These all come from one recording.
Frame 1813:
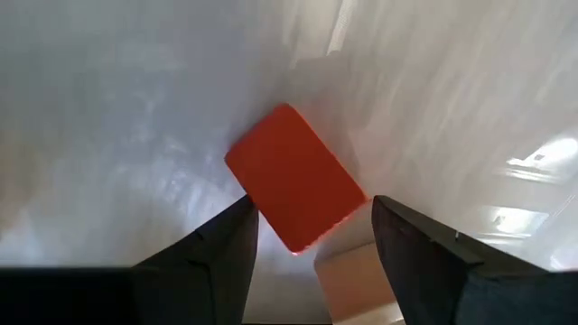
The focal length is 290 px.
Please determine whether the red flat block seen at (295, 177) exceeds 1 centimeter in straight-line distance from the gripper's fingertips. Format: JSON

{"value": true}

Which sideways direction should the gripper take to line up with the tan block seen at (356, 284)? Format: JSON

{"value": "right"}

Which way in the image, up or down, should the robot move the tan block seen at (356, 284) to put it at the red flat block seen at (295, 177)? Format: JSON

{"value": "up"}

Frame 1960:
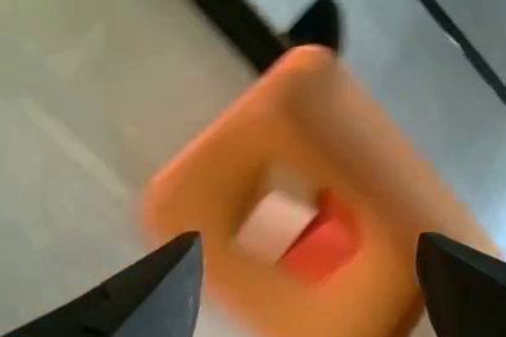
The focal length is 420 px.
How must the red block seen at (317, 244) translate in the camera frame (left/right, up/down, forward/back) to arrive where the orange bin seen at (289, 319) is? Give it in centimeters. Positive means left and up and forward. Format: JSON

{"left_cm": 1.6, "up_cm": -4.6, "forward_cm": 0.3}

